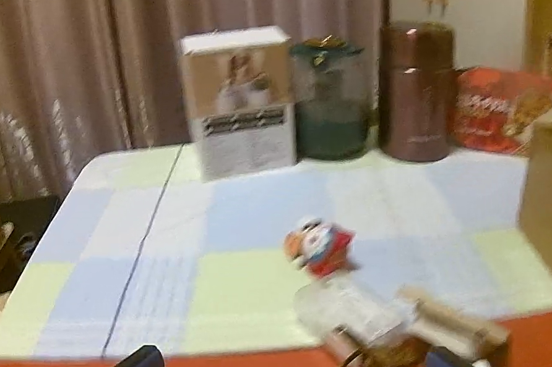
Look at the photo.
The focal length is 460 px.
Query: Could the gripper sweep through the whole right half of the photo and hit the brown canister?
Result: yes
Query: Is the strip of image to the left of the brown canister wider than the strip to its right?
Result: yes
